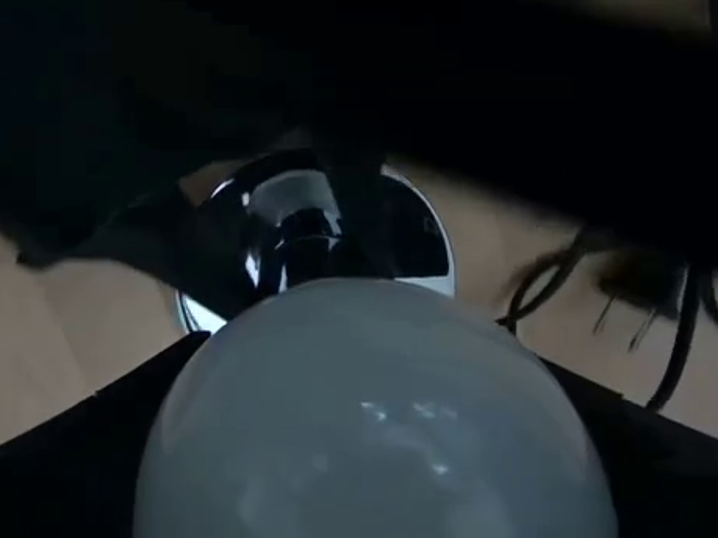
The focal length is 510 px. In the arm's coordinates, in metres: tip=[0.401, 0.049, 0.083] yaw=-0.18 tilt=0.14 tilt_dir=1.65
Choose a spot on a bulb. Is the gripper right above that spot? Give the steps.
Bulb: at (373, 421)
Going straight down, the gripper lands at: (338, 345)
Gap right in the image ~ 0.001 m
Gap up in the image ~ 0.011 m, after correcting for the viewing angle (in raw pixels, the point is below the landing spot)
Image right, in the arm's axes = (cos(yaw), sin(yaw)) = (cos(-0.18), sin(-0.18)) = (0.984, -0.179)
Image up, in the arm's axes = (-sin(yaw), cos(yaw)) = (0.179, 0.984)
Move = gap right * image right + gap up * image up = 0.001 * (0.984, -0.179) + 0.011 * (0.179, 0.984) = (0.003, 0.011) m
Target = tip + move = (0.401, 0.049) + (0.003, 0.011) = (0.404, 0.060) m
Distance to move = sqrt(0.003**2 + 0.011**2) = 0.011 m
Lined up (within 0.02 m)? 0.011 < 0.02, so yes
